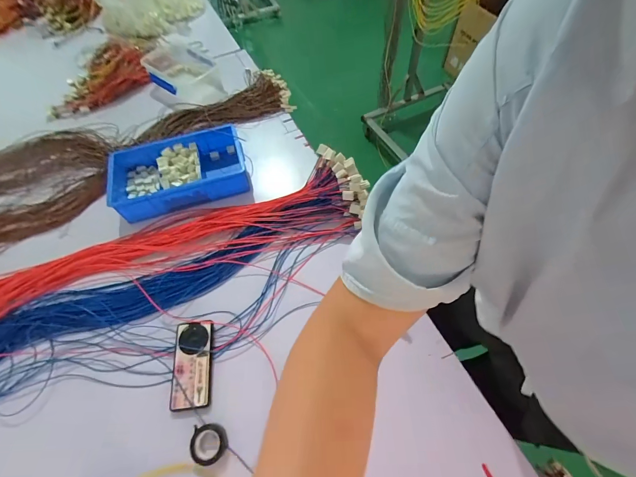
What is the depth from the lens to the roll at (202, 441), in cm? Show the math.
Edge pixels: (208, 423), (208, 466)
Actual size across the view ≈ 7.6 cm
Size in pixels = 466 − 423 = 43 px
Focal length ≈ 310 px
Distance from the camera = focal length × actual size / size in pixels = 310 × 7.6 / 43 = 54.8 cm
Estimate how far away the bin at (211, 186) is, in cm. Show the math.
Edge pixels: (106, 193), (245, 158)
Actual size across the view ≈ 38.6 cm
Size in pixels = √((245 − 106)² + (193 − 158)²) = 143 px
Distance from the camera = focal length × actual size / size in pixels = 310 × 38.6 / 143 = 83.7 cm
